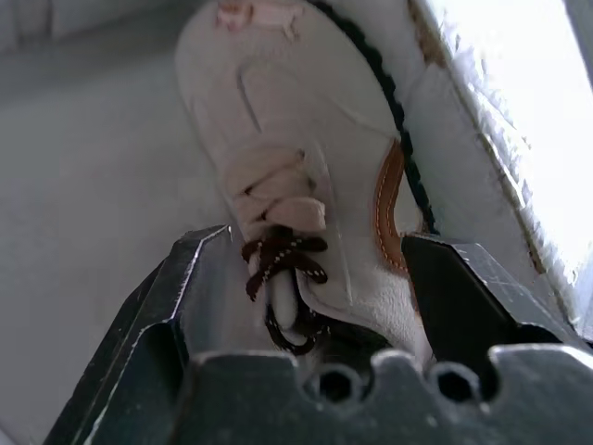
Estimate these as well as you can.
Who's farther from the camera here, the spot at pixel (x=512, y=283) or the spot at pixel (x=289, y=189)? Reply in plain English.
The spot at pixel (x=289, y=189) is further.
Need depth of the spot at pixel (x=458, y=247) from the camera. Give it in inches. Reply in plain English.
Depth: 3.1 in.
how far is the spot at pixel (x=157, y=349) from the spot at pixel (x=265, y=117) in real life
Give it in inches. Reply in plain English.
Just about 3.1 in.
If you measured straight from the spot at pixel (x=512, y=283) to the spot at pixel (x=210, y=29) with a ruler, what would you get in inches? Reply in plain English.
I get 4.4 in.
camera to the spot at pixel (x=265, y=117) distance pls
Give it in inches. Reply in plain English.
Estimated at 4.6 in.
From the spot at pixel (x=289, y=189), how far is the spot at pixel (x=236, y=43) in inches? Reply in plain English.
Close to 1.9 in.
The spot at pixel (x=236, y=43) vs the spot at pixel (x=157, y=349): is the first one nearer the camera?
No.
